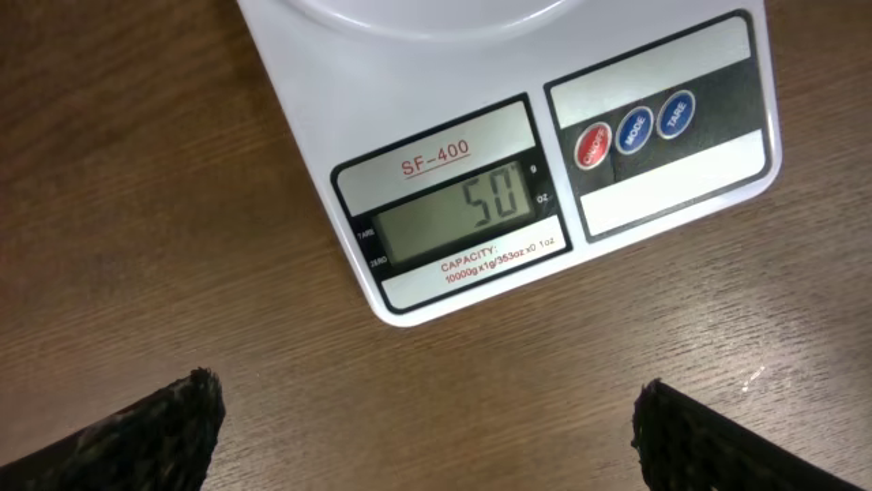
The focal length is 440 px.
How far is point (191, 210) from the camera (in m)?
0.17
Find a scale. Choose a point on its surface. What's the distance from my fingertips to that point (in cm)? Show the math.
Where the fingertips would meet: pixel (432, 404), depth ≈ 9.5 cm
Scale: pixel (525, 130), depth ≈ 14.5 cm
Forward = object depth - fingertip depth = 14.5 - 9.5 = 5.0 cm
Right of the fingertips ≈ 3.0 cm
Down from the fingertips ≈ -7.2 cm
Straight-line distance = sqrt(forward^2 + right^2 + down^2) = sqrt(5.0^2 + 3.0^2 + (-7.2)^2) = 9.3 cm
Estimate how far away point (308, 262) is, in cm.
17.1
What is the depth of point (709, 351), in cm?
18.0
